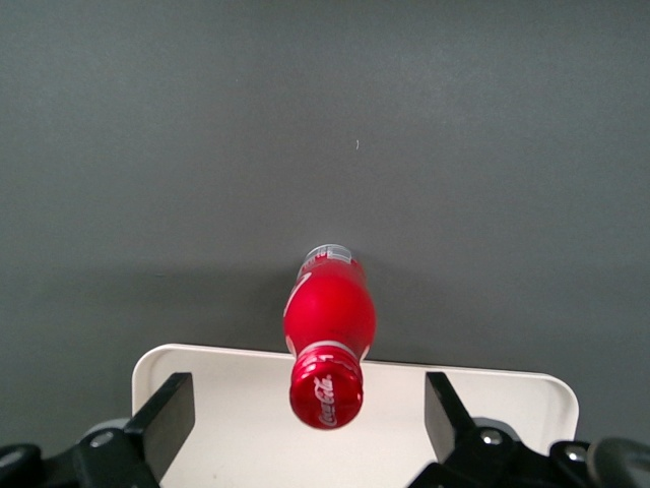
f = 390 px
estimated depth of the tray @ (203, 407)	13.1 inches.
pixel (482, 334) or the bottle @ (330, 315) farther away	Pixel (482, 334).
pixel (587, 59) z distance from camera	11.5 inches.
pixel (125, 155) depth (from camera)	11.8 inches.
